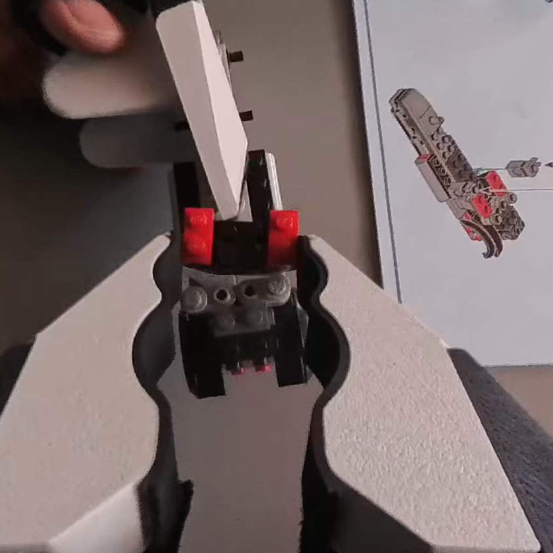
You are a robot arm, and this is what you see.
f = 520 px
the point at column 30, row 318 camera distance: 20.4 centimeters
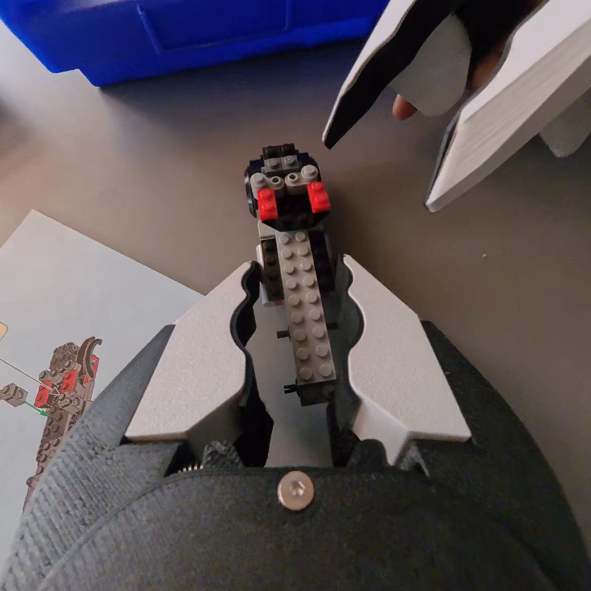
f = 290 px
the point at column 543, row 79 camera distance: 7.6 centimeters
